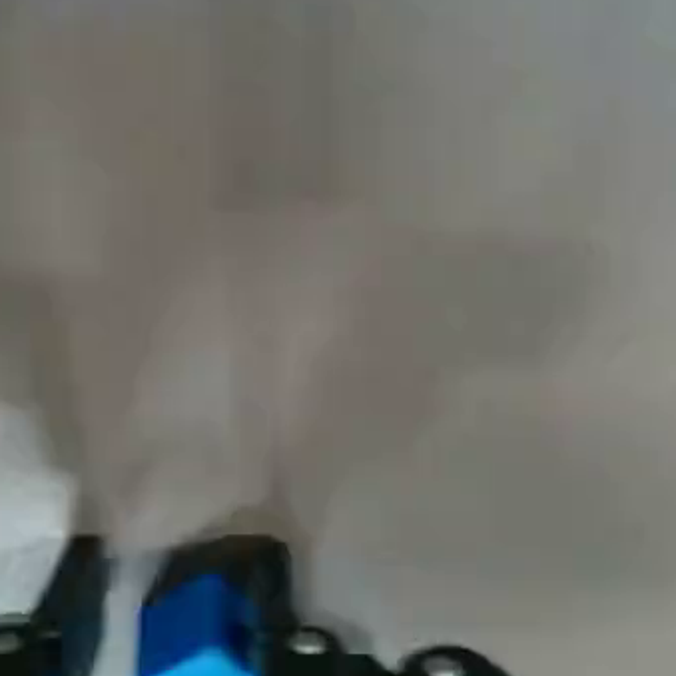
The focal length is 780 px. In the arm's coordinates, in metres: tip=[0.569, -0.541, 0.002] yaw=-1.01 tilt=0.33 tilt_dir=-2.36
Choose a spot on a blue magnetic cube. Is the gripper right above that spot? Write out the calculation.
Blue magnetic cube: at (198, 649)
Going straight down, the gripper lands at: (183, 580)
Error right in the picture ≈ 0.003 m
Error up in the picture ≈ 0.005 m (as if seen from straight overhead; perspective puts the point's pixel below the landing spot)
Picture right, in the arm's axes = (cos(yaw), sin(yaw)) = (cos(-1.01), sin(-1.01)) = (0.532, -0.847)
Picture up, in the arm's axes = (-sin(yaw), cos(yaw)) = (0.847, 0.532)
Move = error right × picture right + error up × picture up = 0.003 × (0.532, -0.847) + 0.005 × (0.847, 0.532) = (0.006, 0.000) m
Goal = tip + move = (0.569, -0.541) + (0.006, 0.000) = (0.575, -0.541) m
Length of the move = √(0.006² + 0.000²) = 0.006 m
Lined up (within 0.02 m)? 0.006 < 0.02, so yes
